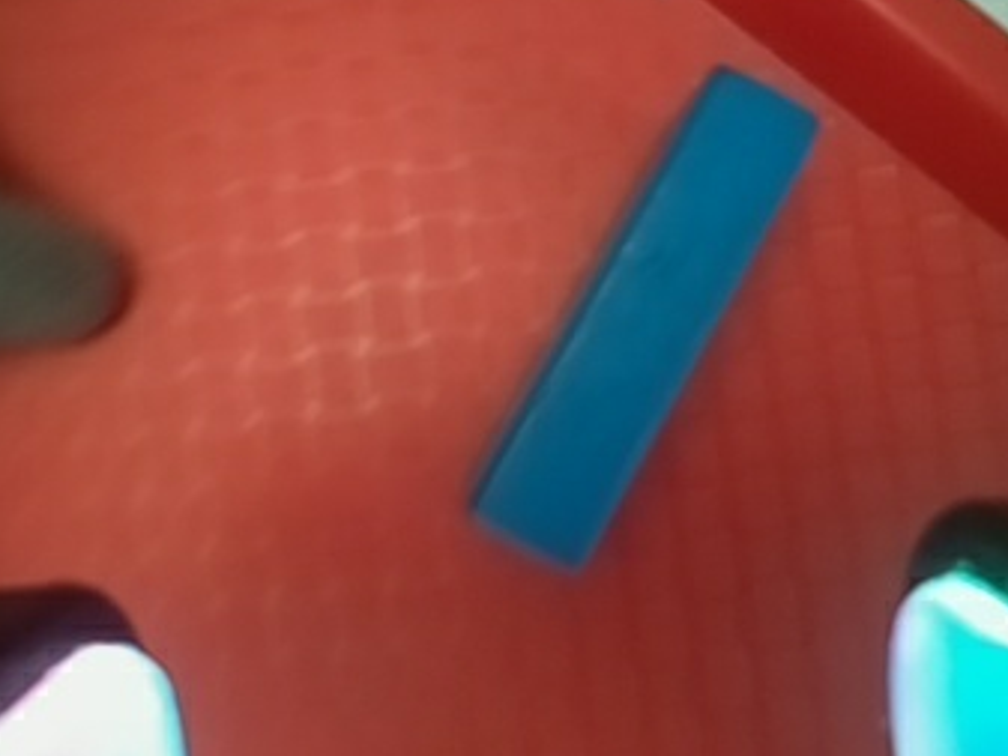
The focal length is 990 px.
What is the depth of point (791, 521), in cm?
14.6
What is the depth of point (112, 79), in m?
0.140
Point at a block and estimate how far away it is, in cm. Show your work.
Pixel: (647, 315)
Endpoints: (520, 545), (770, 89)
Apparent size = sqrt((770 - 520)**2 + (545 - 89)**2) = 520 px
True size ~ 7.4 cm
Distance from the camera = focal length * true size / apparent size = 990 * 7.4 / 520 = 14.1 cm
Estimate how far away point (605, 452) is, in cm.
13.6
